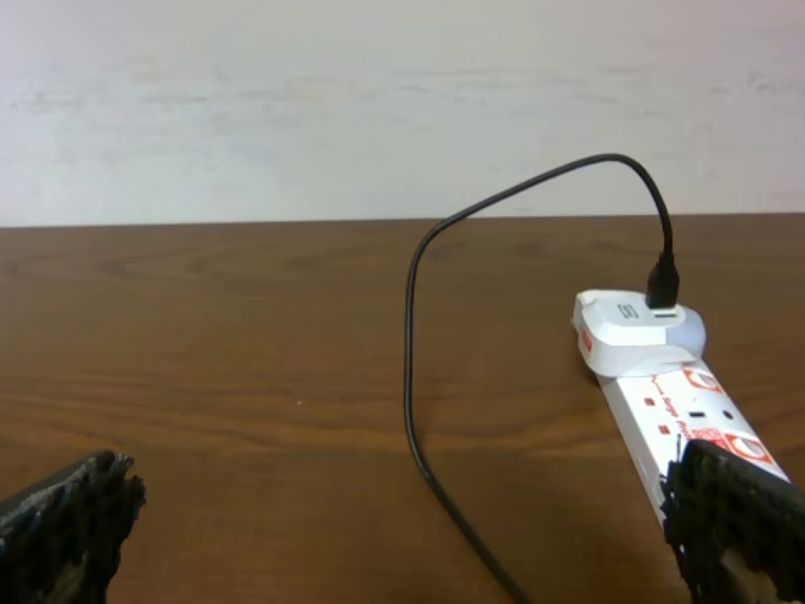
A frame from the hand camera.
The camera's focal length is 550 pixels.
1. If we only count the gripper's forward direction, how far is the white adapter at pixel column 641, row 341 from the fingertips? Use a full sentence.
The axial distance from the jaws to the white adapter at pixel column 641, row 341 is 21 cm.
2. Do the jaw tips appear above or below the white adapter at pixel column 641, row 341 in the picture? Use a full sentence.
In the picture, the jaw tips are below the white adapter at pixel column 641, row 341.
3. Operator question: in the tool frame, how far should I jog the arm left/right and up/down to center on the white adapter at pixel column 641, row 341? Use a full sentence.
To center the white adapter at pixel column 641, row 341 on the tool axis, the gripper moves 15 cm to the right and 8 cm down.
